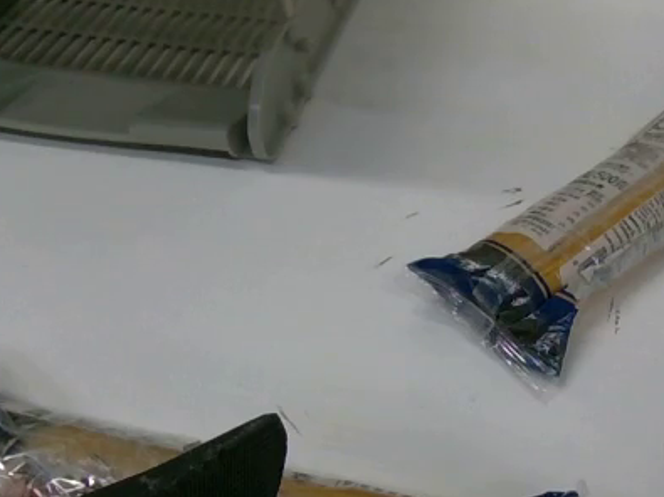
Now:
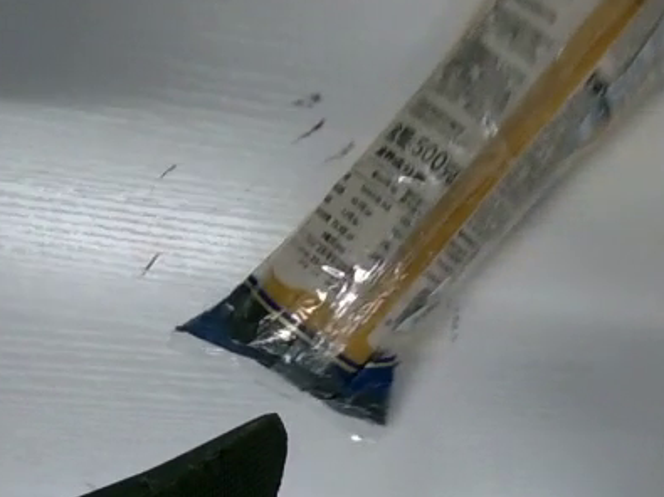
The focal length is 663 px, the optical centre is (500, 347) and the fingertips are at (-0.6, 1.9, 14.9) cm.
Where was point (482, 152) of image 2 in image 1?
[643, 177]
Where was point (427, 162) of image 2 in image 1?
[605, 179]
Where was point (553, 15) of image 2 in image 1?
out of view
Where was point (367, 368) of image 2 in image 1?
[555, 297]
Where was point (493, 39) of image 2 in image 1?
[644, 140]
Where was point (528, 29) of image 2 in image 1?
out of view
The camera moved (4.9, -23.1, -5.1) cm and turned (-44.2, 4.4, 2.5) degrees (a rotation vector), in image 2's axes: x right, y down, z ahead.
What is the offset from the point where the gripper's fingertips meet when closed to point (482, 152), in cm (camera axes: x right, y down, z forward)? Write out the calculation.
In image 1: (643, 177)
Lens distortion: small
Without the rotation = (643, 177) rotated by (44.2, -4.4, -2.5) degrees = (654, -735)
Parallax in y = -735 − 152 = -887 px
Pixels from centre = -735 − 347 = -1082 px
Depth = (focal length × move down − pixels from centre × move ahead) ÷ parallax = (663 × (-23.1) − (-1082) × (-5.1)) ÷ (-887) = (-15315.3 − 5518.2) ÷ (-887) = -20833.5 ÷ (-887) = 23.5 cm
Right of the camera = (x − centre x) × depth ÷ focal length = (482 − 500) × 23.5 ÷ 663 = -0.6 cm
Down from the camera = (y − centre y) × depth ÷ focal length = (152 − 347) × 23.5 ÷ 663 = -6.9 cm
Offset = (right, down, depth) − fingertips = (-0.6, -6.9, 23.5) − (-0.6, 1.9, 14.9) = (0.0, -8.8, 8.6) cm
Is that point where the fingertips would close? no
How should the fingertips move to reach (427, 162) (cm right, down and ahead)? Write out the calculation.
In image 1: (605, 179)
Lens distortion: small
Without the rotation = (605, 179) rotated by (44.2, -4.4, -2.5) degrees = (585, -730)
Parallax in y = -730 − 162 = -892 px
Pixels from centre = -730 − 347 = -1077 px
Depth = (focal length × move down − pixels from centre × move ahead) ÷ parallax = (663 × (-23.1) − (-1077) × (-5.1)) ÷ (-892) = (-15315.3 − 5492.7) ÷ (-892) = -20808 ÷ (-892) = 23.3 cm
Right of the camera = (x − centre x) × depth ÷ focal length = (427 − 500) × 23.3 ÷ 663 = -2.6 cm
Down from the camera = (y − centre y) × depth ÷ focal length = (162 − 347) × 23.3 ÷ 663 = -6.5 cm
Offset = (right, down, depth) − fingertips = (-2.6, -6.5, 23.3) − (-0.6, 1.9, 14.9) = (-2.0, -8.4, 8.4) cm
Is that point where the fingertips would close? no
